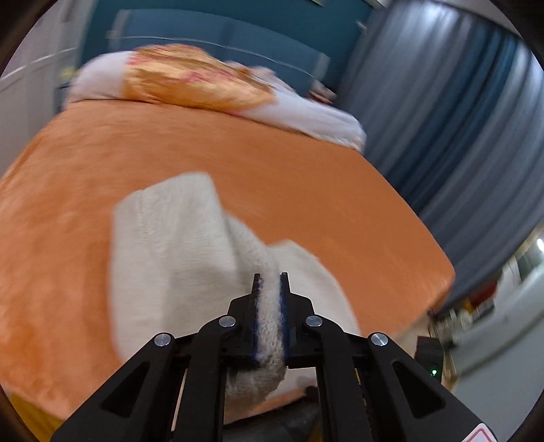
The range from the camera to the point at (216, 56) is 119.6 cm.
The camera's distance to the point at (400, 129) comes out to 127.7 cm.
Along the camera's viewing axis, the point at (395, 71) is 115.5 cm out.
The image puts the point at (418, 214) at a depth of 123.5 cm.
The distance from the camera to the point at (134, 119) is 55.6 cm.
